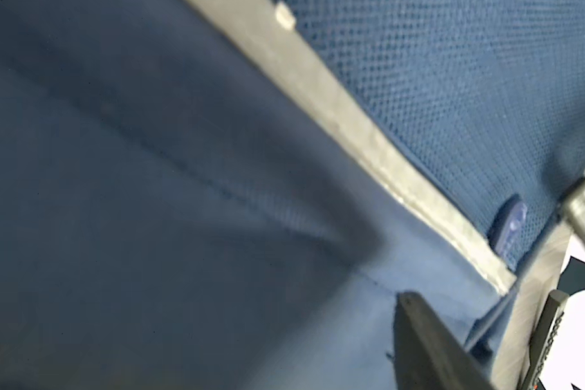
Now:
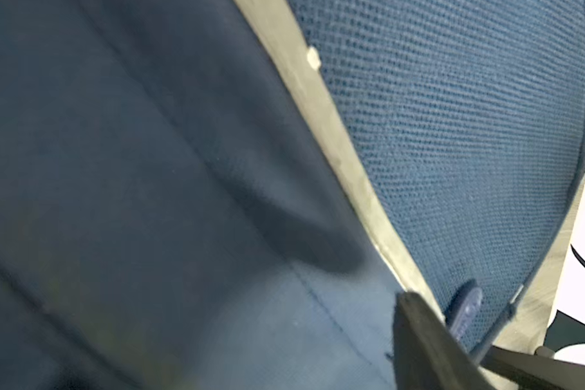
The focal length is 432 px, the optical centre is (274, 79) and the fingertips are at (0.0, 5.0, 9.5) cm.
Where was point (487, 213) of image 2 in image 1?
[524, 127]
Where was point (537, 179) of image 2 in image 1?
[578, 77]
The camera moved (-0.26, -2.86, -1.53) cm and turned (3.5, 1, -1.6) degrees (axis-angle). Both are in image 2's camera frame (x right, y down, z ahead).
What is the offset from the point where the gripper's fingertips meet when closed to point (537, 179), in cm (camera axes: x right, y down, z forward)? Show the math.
Match in image 1: (578, 77)
Lens distortion: small, but non-square pixels can throw off triangulation
Depth by eye ≈ 16.9 cm
Right of the camera ≈ 10.3 cm
Down from the camera ≈ 3.7 cm
From the fingertips = (right, down, depth) - fingertips = (10.3, 3.7, 16.9) - (0.0, 5.0, 9.5) = (10.3, -1.3, 7.4) cm
Between the fingers? no
